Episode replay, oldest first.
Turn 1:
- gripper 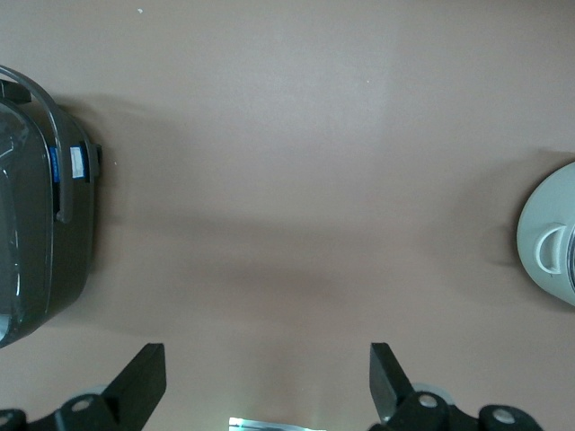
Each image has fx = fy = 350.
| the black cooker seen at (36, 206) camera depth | 17.7 inches |
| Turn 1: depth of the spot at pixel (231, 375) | 26.3 inches |
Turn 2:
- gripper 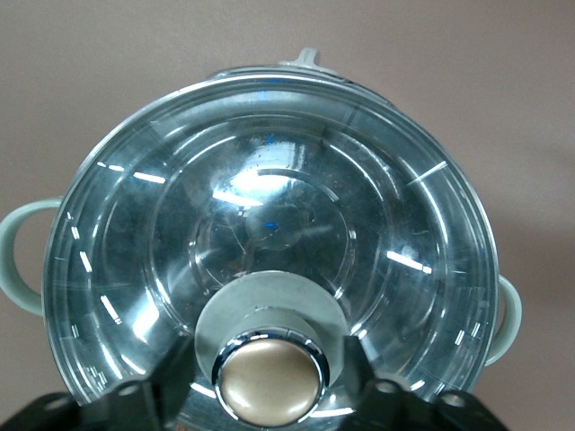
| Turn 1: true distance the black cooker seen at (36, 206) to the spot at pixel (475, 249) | 26.8 inches |
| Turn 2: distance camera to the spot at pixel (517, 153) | 12.3 inches |
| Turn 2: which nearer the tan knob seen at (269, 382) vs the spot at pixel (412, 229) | the tan knob seen at (269, 382) |
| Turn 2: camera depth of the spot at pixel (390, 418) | 3.7 inches |
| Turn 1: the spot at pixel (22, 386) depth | 26.7 inches |
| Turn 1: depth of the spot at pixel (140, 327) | 25.6 inches |
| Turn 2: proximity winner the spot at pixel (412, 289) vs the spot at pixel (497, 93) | the spot at pixel (412, 289) |
